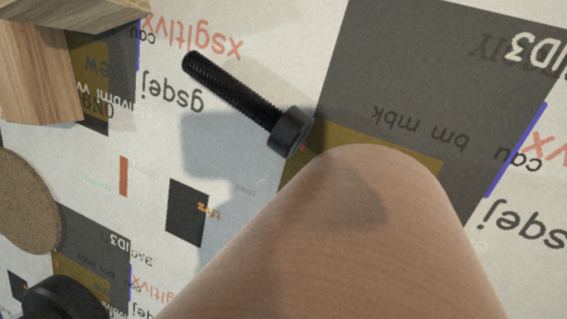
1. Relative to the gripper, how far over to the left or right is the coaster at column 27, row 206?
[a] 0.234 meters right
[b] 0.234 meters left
[b]
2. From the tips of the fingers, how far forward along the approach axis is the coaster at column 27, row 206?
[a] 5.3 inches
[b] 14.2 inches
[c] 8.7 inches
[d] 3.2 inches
[a]
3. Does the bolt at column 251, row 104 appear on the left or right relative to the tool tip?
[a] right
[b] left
[b]
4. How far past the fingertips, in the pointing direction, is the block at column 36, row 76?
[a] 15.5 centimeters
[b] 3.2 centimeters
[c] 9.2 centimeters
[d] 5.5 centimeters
[c]
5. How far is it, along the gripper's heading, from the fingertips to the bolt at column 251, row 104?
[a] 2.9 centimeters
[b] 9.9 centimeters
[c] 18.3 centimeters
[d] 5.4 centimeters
[d]
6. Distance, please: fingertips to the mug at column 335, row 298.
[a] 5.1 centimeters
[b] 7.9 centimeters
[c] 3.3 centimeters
[a]
